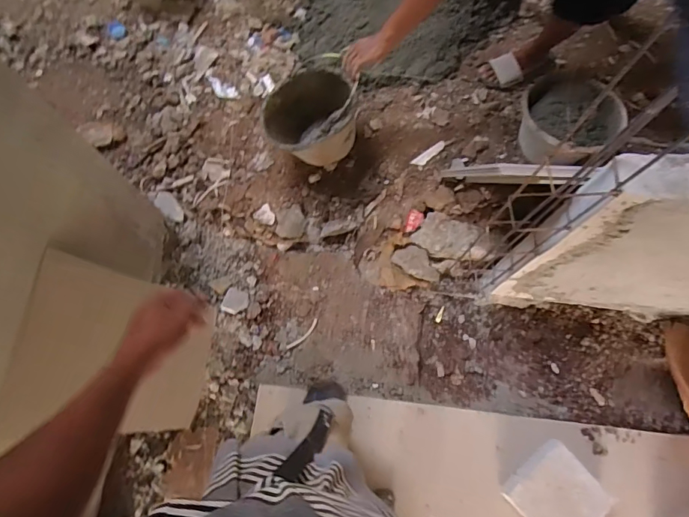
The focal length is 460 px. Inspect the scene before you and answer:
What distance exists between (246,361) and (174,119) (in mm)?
811

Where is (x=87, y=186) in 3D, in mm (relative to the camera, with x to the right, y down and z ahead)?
(-555, -155, 1008)

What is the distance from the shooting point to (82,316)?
1.084 metres

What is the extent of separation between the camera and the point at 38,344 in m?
0.968

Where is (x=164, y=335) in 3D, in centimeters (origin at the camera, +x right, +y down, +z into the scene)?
(-20.7, 8.8, 53.3)

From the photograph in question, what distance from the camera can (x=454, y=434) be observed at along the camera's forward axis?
1242 mm

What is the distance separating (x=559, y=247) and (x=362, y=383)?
65.6 cm

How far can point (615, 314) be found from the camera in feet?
4.325

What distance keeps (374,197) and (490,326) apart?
538 millimetres

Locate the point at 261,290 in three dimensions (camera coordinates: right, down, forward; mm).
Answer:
(-254, 98, 1422)

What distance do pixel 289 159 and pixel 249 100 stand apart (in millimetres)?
242

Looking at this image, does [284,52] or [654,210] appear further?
[284,52]

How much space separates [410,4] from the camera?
110.7 cm

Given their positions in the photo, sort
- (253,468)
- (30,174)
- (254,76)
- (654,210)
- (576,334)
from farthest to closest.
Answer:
(254,76), (576,334), (30,174), (654,210), (253,468)

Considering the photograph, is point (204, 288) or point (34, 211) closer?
point (34, 211)

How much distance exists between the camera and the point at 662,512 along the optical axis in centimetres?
115.1

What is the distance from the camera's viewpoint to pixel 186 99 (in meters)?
1.520

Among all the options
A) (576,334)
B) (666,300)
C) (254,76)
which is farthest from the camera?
(254,76)

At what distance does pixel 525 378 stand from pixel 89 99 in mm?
1651

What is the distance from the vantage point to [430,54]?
149.2 centimetres

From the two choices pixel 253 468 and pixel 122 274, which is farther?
pixel 122 274

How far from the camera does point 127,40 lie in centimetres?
156.5

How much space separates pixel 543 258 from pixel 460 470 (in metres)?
0.622
